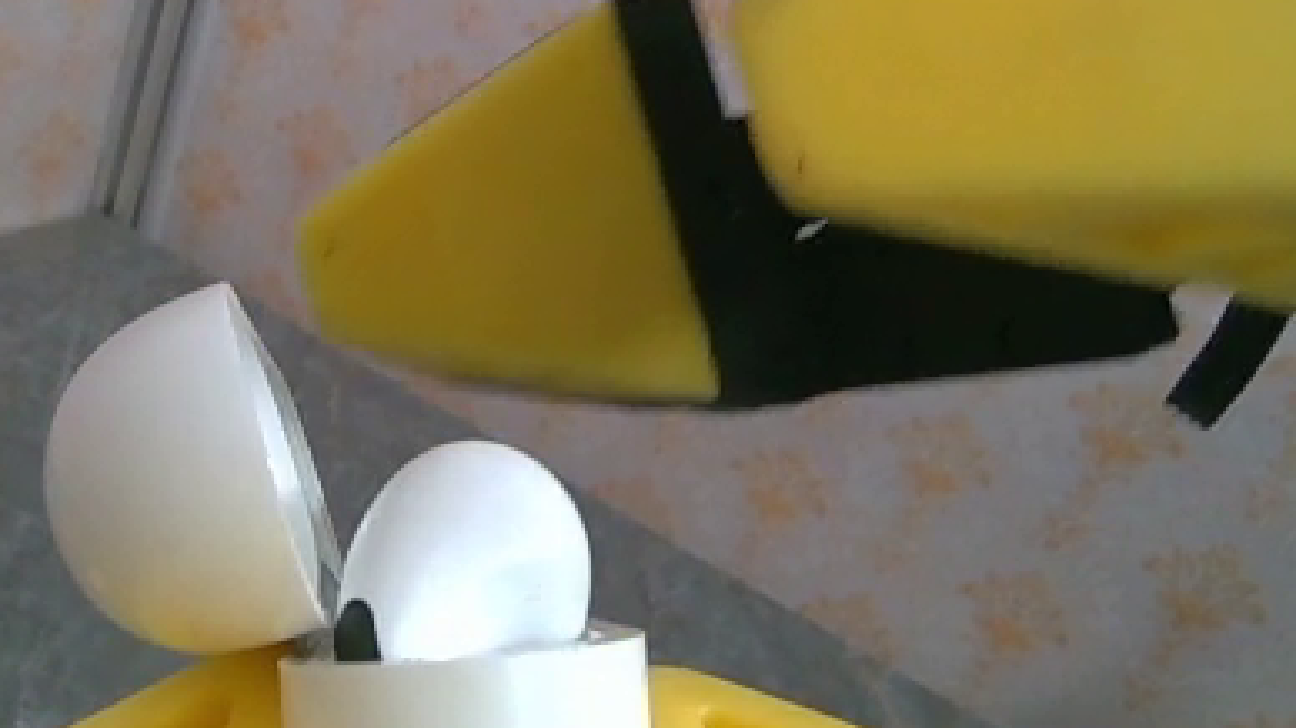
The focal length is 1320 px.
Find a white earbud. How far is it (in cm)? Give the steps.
Pixel: (469, 559)
Edges: (349, 551), (589, 551)
Size in the image = 589 - 349 = 240 px
Physical size ≈ 1.4 cm
Distance = focal length × physical size / size in the image = 1320 × 1.4 / 240 = 7.7 cm
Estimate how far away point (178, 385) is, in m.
0.075
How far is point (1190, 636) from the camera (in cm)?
66.7
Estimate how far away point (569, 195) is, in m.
0.172
